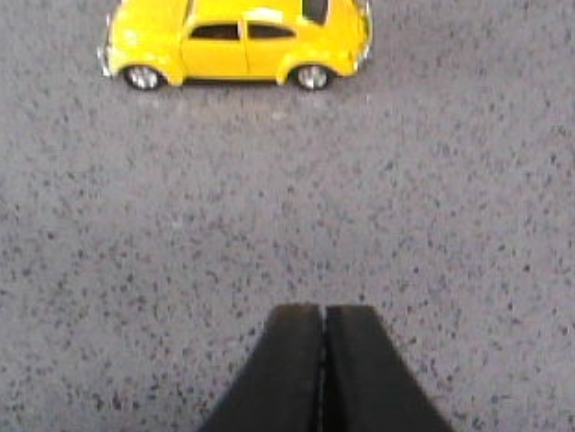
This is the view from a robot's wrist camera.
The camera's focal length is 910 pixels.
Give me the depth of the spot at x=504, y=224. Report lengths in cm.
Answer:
32.9
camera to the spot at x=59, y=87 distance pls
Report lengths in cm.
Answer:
38.0
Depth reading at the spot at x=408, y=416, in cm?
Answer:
8.7
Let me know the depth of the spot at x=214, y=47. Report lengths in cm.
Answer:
35.6
